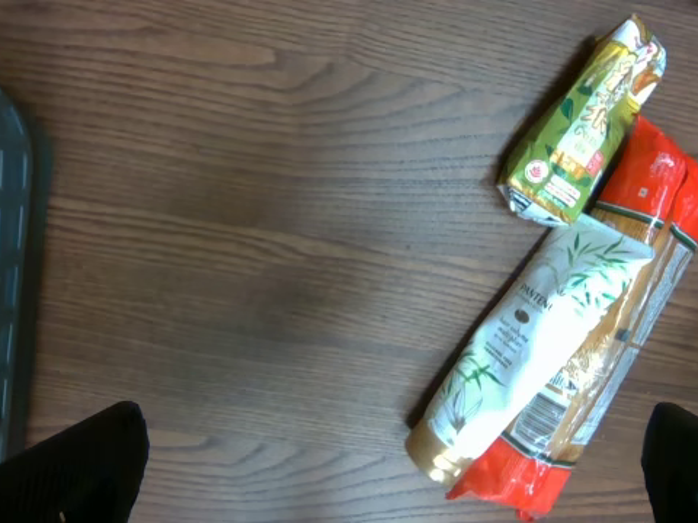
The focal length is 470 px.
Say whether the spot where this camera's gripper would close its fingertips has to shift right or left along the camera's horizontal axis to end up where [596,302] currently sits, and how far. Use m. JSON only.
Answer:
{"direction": "right", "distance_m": 0.154}

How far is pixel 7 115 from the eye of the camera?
0.28 m

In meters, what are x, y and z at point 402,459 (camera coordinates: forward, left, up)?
(0.371, -0.043, -0.157)

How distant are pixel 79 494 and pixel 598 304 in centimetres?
29.6

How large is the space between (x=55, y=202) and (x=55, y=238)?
26 millimetres

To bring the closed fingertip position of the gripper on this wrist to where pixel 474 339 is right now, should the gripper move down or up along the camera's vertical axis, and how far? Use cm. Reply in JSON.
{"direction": "down", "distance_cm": 2.3}

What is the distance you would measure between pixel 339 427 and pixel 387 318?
0.09 metres

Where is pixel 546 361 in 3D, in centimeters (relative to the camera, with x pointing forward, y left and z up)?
(30.6, -13.2, -6.7)

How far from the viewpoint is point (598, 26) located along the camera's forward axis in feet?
1.06

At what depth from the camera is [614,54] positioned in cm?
28.1

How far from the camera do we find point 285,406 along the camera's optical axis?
365mm

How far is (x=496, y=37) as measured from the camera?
324 millimetres

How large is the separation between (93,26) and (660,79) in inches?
15.20

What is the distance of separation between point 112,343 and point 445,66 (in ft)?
1.03

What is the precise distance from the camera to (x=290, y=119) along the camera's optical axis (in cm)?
33.4

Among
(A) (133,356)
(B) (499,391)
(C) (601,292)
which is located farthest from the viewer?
(A) (133,356)

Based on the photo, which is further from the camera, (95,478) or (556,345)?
(556,345)

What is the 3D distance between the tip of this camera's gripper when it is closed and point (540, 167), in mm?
251

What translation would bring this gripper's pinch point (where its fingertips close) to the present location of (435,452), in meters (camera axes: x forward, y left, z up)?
(0.229, -0.054, -0.099)

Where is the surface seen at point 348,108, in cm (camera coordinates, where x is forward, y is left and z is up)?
(33.2, 0.0, 10.7)

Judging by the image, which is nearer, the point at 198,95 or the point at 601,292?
the point at 601,292

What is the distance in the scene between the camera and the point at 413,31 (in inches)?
12.77

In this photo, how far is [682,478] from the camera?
2.82 inches

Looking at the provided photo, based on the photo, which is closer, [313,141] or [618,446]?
[313,141]

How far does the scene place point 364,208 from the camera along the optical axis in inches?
13.47

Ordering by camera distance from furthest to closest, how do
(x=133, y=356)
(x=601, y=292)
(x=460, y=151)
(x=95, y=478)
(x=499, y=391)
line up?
(x=133, y=356) > (x=460, y=151) > (x=499, y=391) > (x=601, y=292) > (x=95, y=478)

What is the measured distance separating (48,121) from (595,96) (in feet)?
1.19
